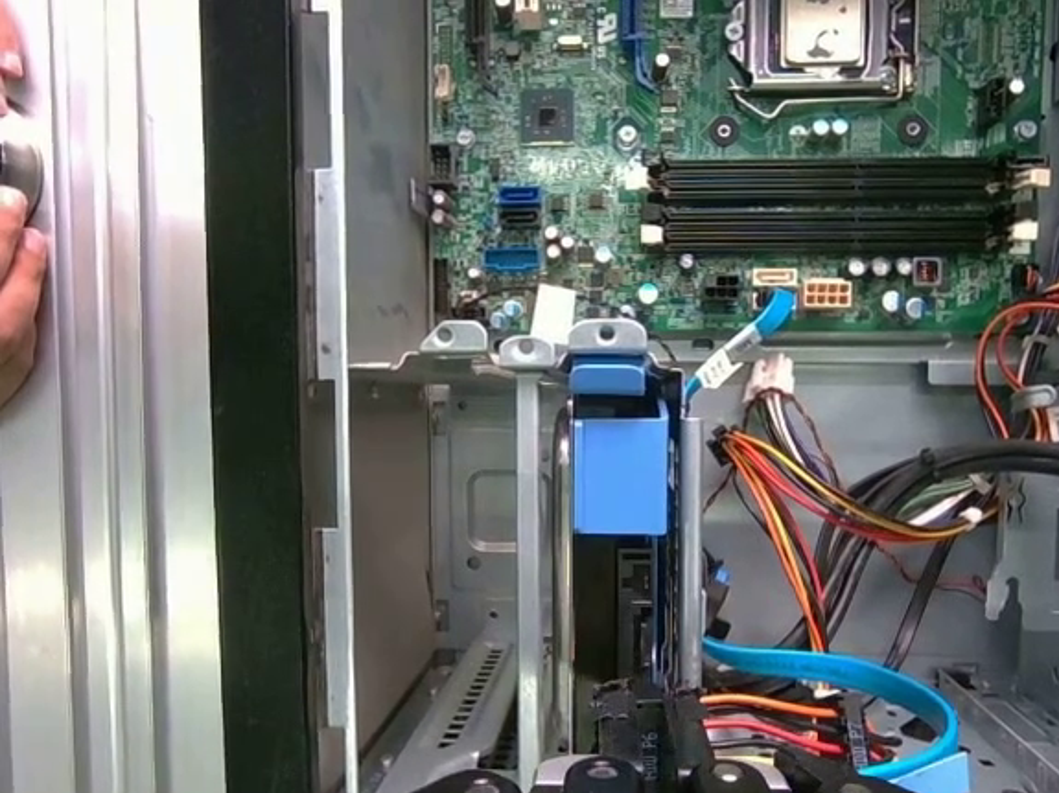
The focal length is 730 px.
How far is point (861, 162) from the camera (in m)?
0.287
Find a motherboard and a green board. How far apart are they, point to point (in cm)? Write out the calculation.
Motherboard: at (665, 157), depth ≈ 29.6 cm
Green board: at (977, 41), depth ≈ 28.8 cm
Difference across the image ≈ 13.2 cm
Depth difference = 29.6 − 28.8 = 0.8 cm
Distance = √(difference across the image² + depth difference²) = √(13.2² + 0.8²) = 13.2 cm
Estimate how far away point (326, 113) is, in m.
0.153
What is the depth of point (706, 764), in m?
0.116
